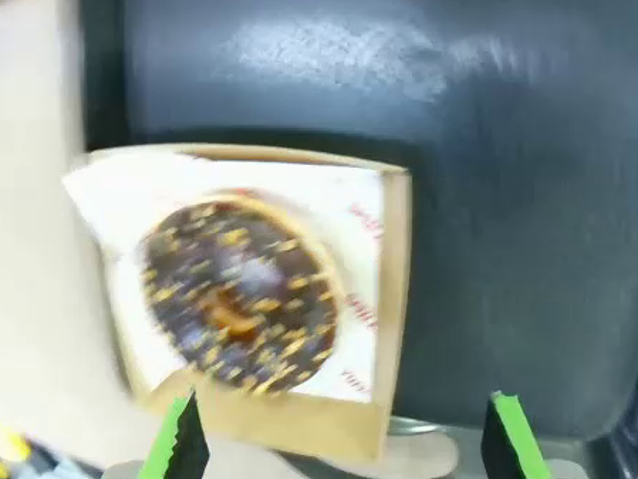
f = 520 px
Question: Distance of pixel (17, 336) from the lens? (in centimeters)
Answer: 31.0 cm

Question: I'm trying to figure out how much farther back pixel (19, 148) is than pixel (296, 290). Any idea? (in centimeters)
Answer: 4.6 cm

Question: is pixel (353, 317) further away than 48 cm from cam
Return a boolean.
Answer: False

